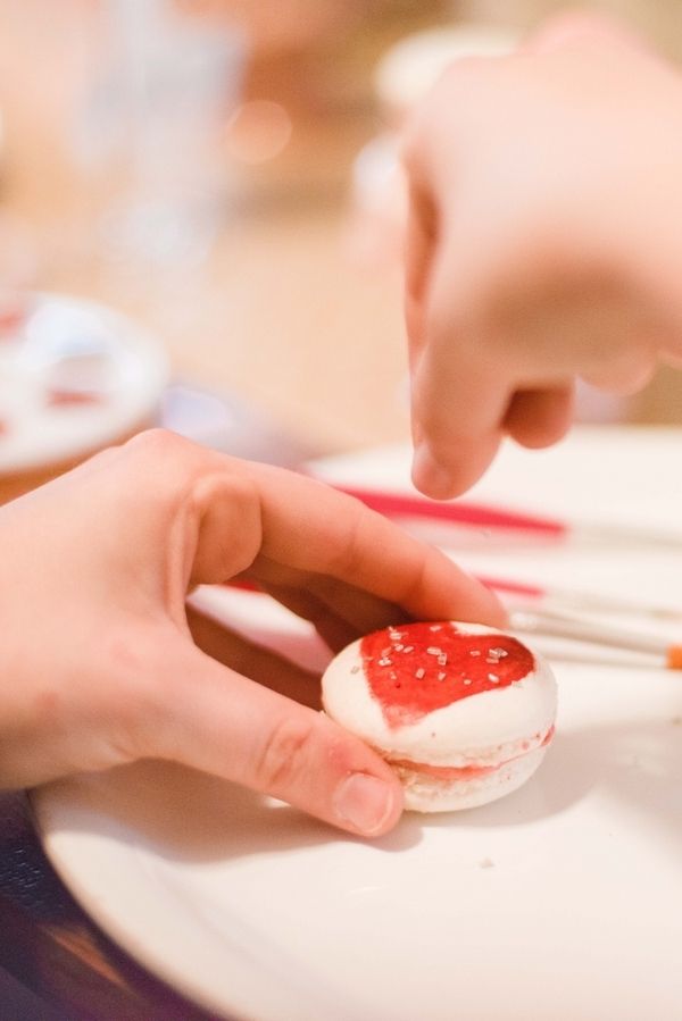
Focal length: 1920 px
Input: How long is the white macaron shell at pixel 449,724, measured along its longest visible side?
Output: 4.3 cm
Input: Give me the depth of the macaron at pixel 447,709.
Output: 36.1 cm
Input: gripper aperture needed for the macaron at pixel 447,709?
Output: 4.4 cm
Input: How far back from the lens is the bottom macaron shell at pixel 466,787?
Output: 36.3 cm
